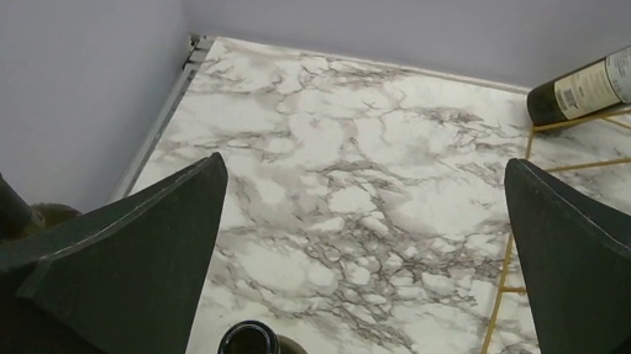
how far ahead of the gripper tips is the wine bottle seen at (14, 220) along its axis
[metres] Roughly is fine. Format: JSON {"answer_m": 0.06}
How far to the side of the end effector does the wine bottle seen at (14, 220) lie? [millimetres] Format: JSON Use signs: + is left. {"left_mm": 226}
